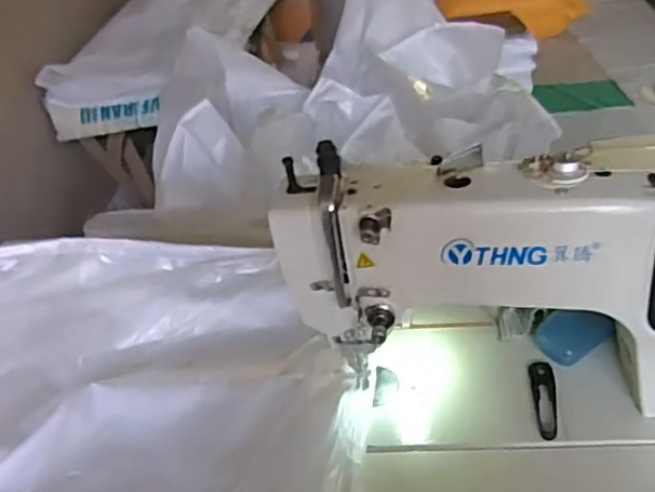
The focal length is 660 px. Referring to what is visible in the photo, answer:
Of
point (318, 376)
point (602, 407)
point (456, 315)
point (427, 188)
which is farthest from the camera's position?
point (456, 315)

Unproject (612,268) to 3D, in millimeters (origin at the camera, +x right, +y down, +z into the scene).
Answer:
(227, 18, 501)

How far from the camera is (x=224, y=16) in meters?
2.702

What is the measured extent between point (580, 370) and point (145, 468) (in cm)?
42.9

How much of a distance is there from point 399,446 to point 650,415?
0.240 meters

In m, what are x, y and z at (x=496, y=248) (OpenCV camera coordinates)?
(0.136, 0.003, 0.516)

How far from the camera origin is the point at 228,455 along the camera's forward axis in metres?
0.593

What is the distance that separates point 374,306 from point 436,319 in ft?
0.710

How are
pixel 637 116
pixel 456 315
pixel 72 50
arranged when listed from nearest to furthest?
1. pixel 456 315
2. pixel 637 116
3. pixel 72 50

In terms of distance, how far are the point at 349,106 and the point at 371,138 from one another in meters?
0.219

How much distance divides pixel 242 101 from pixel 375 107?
78.6 cm

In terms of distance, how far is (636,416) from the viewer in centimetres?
57.6

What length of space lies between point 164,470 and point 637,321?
1.416 feet

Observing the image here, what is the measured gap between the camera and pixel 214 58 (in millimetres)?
2311

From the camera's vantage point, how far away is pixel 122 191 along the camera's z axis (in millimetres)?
2854

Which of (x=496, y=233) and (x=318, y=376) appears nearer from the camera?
(x=496, y=233)

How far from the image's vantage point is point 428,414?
24.98 inches

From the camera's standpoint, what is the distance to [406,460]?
23.00 inches

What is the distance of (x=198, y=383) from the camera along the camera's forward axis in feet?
2.217

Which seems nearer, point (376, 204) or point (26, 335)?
point (376, 204)

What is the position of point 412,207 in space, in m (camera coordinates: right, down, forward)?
(0.068, -0.028, 0.512)

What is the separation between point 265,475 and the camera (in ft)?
1.860

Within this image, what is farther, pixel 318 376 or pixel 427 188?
pixel 318 376
